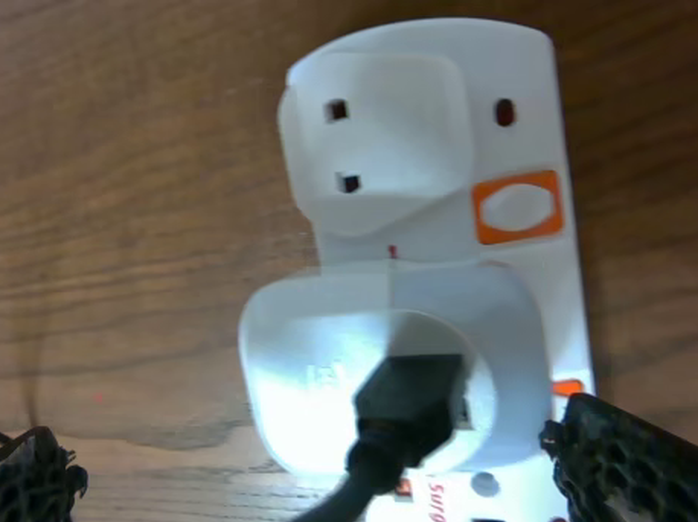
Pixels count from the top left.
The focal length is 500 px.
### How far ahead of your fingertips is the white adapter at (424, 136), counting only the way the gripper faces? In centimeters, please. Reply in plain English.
It's 5.1 cm.

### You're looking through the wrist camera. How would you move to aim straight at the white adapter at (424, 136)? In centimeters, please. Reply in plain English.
Needs 3.2 cm right and 5.1 cm up to point at the white adapter at (424, 136).

